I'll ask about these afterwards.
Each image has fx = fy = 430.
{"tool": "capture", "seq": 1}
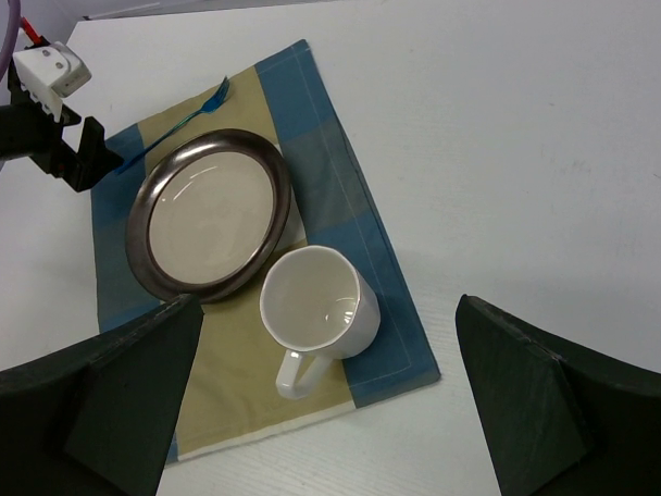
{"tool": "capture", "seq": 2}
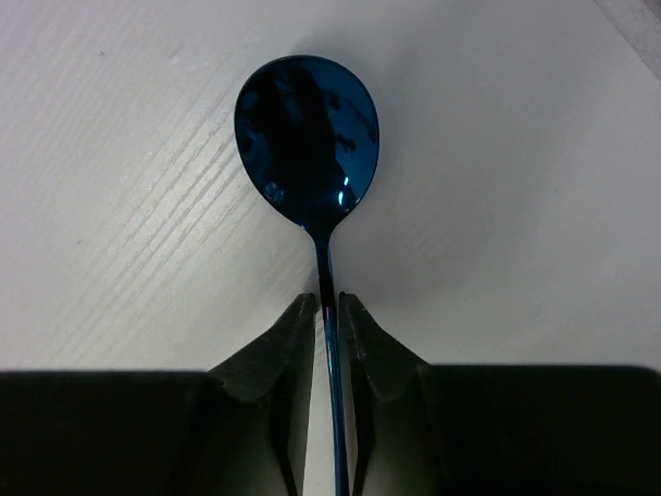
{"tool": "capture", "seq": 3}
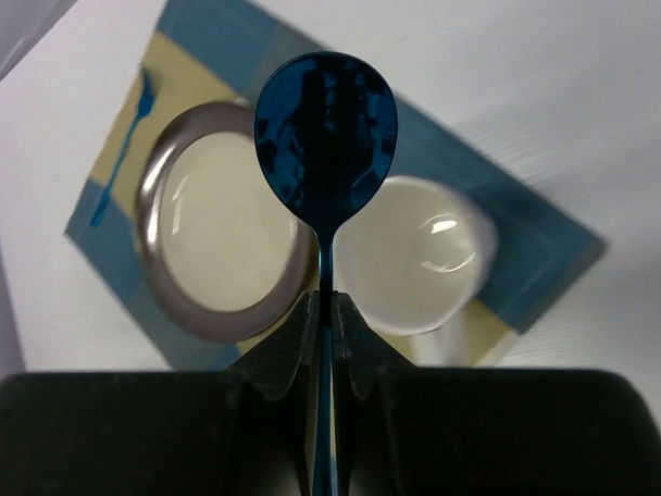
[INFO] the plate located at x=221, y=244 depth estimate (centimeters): 41.8
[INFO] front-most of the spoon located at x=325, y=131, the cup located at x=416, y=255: spoon
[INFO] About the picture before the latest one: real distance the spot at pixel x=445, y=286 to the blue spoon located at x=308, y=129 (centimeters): 7.2
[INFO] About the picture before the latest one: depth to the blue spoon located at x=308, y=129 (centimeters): 11.7
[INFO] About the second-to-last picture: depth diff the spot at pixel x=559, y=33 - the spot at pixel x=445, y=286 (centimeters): -2.9
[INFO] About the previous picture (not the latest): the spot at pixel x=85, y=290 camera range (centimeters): 14.9
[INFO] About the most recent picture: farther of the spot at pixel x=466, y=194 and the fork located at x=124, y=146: fork located at x=124, y=146
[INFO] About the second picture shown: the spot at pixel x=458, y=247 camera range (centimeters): 14.4
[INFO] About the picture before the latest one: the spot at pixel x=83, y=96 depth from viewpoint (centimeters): 12.6
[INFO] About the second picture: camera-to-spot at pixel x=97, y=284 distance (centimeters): 14.8
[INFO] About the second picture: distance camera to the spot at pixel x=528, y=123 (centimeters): 12.9
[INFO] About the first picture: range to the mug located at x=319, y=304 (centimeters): 40.4
